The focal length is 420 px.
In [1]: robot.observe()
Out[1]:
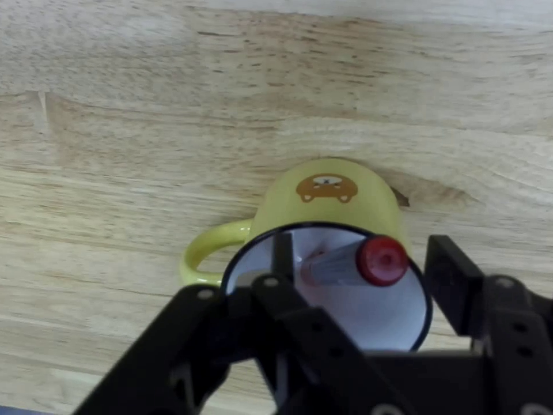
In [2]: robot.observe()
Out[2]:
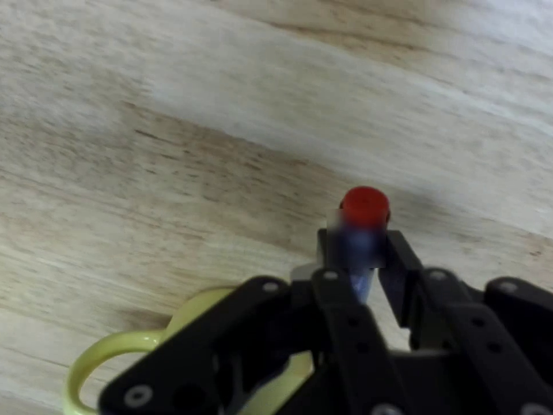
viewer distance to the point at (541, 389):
73 mm
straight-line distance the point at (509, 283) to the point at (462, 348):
42 mm
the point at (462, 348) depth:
88 mm
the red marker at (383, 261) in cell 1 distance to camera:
152 mm
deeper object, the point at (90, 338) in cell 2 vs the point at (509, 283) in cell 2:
The point at (90, 338) in cell 2
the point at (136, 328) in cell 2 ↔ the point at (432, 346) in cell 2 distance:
215 mm
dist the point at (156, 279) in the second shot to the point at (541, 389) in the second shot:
214 mm
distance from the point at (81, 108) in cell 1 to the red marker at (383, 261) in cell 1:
207 mm
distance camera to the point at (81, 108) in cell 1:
260 mm
